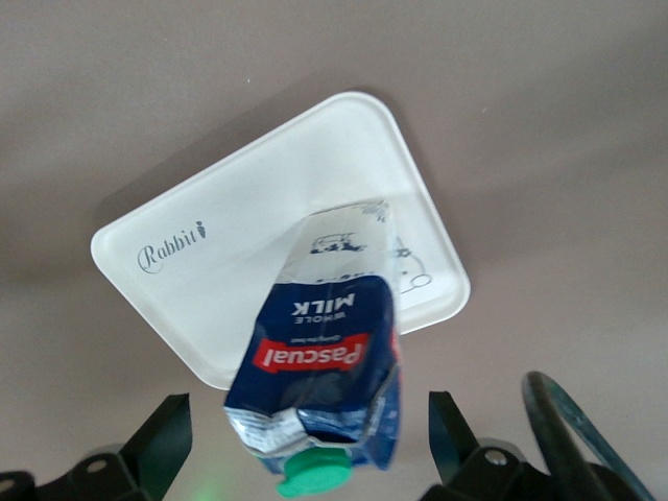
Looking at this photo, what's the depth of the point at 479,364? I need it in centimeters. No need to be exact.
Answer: 41 cm.
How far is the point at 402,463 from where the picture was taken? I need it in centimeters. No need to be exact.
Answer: 51 cm.
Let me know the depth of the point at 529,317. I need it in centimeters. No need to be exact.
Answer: 38 cm.
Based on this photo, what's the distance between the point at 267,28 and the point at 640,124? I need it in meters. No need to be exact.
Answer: 0.27 m.
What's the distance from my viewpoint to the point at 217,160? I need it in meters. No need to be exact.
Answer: 0.32 m.
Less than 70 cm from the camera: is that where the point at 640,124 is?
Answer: Yes.
